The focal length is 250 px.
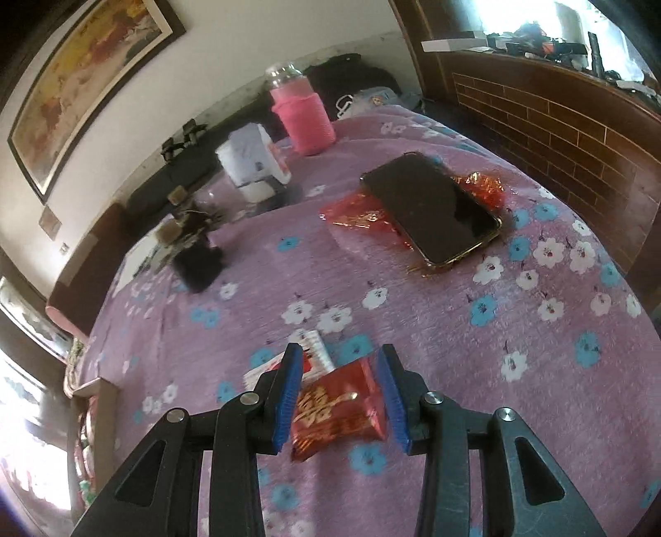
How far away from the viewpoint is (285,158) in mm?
425

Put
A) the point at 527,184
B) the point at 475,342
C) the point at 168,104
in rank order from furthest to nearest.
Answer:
1. the point at 168,104
2. the point at 527,184
3. the point at 475,342

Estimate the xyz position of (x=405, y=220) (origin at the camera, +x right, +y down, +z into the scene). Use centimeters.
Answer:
(5.9, -5.5, 20.9)

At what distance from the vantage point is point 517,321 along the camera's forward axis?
13.4cm

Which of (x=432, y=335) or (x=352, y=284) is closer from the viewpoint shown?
(x=432, y=335)

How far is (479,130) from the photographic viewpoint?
771 millimetres

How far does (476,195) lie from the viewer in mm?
191

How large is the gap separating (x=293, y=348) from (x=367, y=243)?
0.451 ft

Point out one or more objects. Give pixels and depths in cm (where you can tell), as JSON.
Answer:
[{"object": "wooden headboard", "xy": [557, 111]}, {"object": "red snack packet", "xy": [337, 408], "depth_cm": 12.6}, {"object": "black phone", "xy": [432, 210], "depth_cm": 20.2}, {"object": "red-and-white snack", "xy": [315, 349], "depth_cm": 17.3}, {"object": "pink bottle", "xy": [303, 113], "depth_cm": 34.6}, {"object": "white cup", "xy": [252, 159], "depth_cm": 29.0}]

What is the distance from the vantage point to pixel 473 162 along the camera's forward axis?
0.202 metres

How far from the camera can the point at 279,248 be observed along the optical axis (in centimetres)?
26.4

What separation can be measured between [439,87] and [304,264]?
4.425 feet

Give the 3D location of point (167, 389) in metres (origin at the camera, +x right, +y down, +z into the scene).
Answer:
(-0.182, 0.113, 0.213)

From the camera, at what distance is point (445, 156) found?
0.230 meters

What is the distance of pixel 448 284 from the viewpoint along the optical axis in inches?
6.75

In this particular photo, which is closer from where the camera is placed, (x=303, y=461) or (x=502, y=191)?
(x=303, y=461)

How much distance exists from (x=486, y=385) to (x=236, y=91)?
167.4 cm

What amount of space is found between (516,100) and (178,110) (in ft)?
5.568
